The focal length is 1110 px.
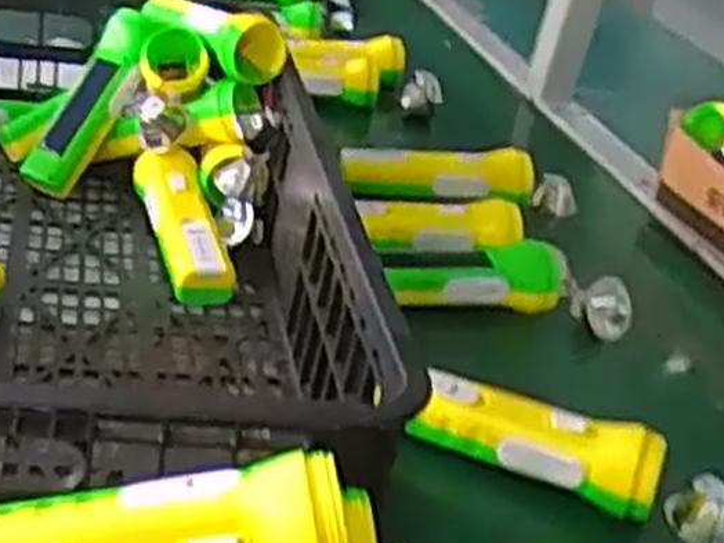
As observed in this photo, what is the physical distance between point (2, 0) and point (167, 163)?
181 mm

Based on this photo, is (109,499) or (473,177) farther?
(473,177)

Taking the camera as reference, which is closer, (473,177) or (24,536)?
(24,536)

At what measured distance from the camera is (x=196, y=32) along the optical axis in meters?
0.75

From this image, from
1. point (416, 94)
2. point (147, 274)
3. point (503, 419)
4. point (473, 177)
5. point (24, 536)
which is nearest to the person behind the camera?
point (24, 536)

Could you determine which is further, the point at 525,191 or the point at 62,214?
the point at 525,191

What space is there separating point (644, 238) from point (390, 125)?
0.24 meters

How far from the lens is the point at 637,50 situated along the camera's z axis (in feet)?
5.14

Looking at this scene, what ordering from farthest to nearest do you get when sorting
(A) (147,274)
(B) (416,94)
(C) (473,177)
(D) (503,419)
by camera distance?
(B) (416,94)
(C) (473,177)
(A) (147,274)
(D) (503,419)

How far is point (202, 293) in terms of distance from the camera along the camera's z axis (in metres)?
0.73

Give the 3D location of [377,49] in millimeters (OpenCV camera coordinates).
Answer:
(13, -211, 1062)

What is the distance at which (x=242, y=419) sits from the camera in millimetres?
468

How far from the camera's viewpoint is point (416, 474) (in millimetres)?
707

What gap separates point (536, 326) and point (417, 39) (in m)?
0.48

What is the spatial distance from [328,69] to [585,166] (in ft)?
0.82

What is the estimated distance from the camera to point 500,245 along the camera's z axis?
0.84m

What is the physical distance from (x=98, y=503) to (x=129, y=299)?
31.6cm

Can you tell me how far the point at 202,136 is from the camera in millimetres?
795

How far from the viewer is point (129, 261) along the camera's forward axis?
76.1 centimetres

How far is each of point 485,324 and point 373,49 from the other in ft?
1.13

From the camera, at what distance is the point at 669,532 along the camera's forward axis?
683mm

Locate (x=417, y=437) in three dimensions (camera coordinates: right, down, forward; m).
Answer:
(0.029, 0.097, 0.687)

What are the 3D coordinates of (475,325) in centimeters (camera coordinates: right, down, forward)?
(7.7, 3.7, 83.3)
